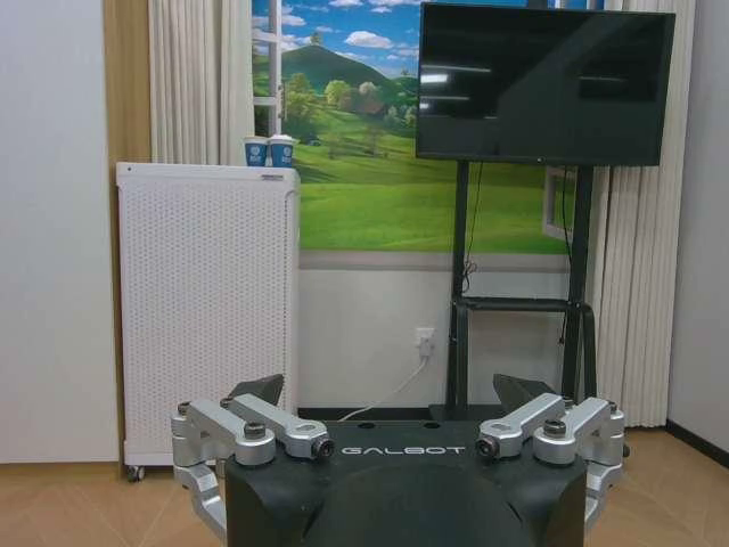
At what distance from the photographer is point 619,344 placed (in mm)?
1952

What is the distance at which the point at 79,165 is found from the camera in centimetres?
138.1

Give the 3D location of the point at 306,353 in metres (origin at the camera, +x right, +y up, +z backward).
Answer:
(-0.262, -0.327, -2.007)

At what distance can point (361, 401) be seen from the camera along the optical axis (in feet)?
6.758

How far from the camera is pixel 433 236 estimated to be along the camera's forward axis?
1986 millimetres

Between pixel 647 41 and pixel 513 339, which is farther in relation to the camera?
pixel 513 339

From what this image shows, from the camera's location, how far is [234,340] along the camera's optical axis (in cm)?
148.7

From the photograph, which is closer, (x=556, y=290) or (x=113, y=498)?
(x=113, y=498)

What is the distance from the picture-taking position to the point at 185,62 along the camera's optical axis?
169.4 cm

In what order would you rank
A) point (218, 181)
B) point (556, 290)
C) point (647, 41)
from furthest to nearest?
point (556, 290)
point (647, 41)
point (218, 181)

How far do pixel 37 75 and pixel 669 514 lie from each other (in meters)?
2.392

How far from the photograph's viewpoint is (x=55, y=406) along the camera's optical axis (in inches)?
57.69

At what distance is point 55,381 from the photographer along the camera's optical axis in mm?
1455

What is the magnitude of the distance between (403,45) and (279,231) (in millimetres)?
1032

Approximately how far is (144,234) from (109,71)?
0.513m

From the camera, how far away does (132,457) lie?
151.4 cm

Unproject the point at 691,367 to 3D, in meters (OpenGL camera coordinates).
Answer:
(1.381, -0.368, -1.890)

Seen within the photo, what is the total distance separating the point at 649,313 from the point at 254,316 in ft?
5.469

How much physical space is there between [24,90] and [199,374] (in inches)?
39.90

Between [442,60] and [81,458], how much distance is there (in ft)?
6.174

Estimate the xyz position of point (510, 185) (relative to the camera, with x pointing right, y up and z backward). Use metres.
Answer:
(0.640, 0.421, -1.982)

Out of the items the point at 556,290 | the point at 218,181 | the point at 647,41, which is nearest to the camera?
the point at 218,181
